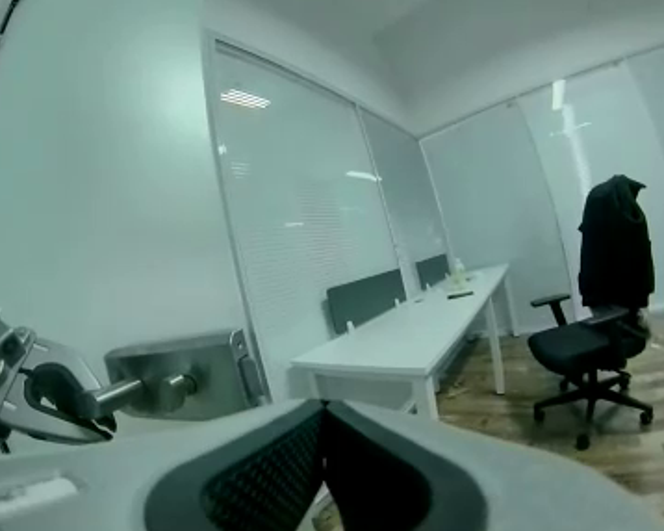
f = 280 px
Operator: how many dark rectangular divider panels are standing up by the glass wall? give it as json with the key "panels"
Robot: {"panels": 2}
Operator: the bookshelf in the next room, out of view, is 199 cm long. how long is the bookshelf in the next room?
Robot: the bookshelf in the next room is 199 cm long.
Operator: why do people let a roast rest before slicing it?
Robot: resting helps the meat hold on to its juices when you cut it.
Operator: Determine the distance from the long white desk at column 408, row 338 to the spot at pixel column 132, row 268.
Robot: 100.9cm
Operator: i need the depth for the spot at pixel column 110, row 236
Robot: 72.6cm
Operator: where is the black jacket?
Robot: over the back of the office chair
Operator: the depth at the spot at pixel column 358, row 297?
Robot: 149.4cm
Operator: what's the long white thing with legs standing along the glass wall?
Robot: it's a desk.
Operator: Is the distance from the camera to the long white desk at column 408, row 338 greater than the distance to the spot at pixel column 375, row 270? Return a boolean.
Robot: False
